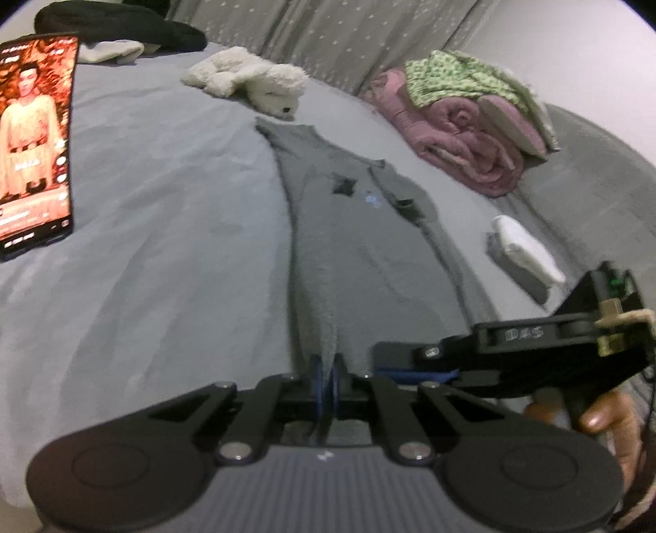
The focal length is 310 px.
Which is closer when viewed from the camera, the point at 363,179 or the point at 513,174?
the point at 363,179

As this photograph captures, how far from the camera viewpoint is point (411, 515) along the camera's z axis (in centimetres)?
4.2

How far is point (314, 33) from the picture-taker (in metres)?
1.639

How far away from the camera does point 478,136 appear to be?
3.059 feet

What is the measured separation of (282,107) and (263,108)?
40mm

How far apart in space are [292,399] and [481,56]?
8.497ft

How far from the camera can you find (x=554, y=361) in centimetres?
13.2

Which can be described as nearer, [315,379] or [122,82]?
[315,379]

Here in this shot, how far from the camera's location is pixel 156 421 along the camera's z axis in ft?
0.218

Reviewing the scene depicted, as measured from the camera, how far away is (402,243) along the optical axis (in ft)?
1.343

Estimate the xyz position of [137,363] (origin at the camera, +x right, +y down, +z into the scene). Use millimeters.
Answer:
(-107, 42, 148)

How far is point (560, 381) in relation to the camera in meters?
0.143

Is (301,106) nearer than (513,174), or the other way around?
(301,106)

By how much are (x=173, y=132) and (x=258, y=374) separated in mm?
331

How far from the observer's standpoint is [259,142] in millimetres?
419

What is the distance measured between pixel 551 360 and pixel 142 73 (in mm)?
770

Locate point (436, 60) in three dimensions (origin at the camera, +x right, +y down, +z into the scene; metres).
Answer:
(0.474, -0.973, 0.970)

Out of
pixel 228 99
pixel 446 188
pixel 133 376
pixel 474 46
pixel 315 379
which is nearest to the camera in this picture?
pixel 315 379

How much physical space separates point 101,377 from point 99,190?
0.175m

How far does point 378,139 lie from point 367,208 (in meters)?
0.508

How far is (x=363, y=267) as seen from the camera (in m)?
0.319

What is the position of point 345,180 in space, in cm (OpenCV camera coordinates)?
(2.8, -15.4, 41.4)

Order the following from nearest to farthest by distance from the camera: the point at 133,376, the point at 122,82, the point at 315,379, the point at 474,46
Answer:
1. the point at 315,379
2. the point at 133,376
3. the point at 122,82
4. the point at 474,46
